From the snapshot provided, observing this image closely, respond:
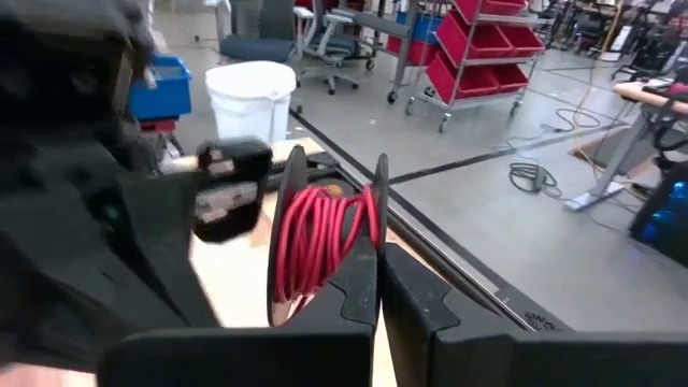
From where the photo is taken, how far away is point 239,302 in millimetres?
437

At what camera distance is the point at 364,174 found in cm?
229.4

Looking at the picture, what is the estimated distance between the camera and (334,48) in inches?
138.28

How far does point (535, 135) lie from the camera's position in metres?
3.271

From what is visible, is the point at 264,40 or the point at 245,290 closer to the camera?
the point at 245,290

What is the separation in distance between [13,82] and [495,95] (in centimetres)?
356.6

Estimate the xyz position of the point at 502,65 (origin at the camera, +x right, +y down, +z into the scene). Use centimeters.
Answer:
(151.4, -125.7, 333.6)

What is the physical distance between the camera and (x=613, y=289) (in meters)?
1.677

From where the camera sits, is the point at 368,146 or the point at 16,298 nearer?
the point at 16,298

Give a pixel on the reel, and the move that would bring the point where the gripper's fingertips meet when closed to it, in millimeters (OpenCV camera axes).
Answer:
[378, 199], offset (1, -17, 9)

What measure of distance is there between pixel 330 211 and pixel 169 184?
0.063 metres

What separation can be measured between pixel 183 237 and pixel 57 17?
0.078 m

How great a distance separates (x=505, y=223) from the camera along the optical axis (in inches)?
80.03

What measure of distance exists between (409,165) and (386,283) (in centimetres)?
244.6

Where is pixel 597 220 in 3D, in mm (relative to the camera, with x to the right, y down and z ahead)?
(1581, 162, 2165)

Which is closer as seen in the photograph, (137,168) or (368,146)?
(137,168)

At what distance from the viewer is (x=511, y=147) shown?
2961 millimetres

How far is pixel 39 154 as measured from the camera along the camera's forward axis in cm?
11.5
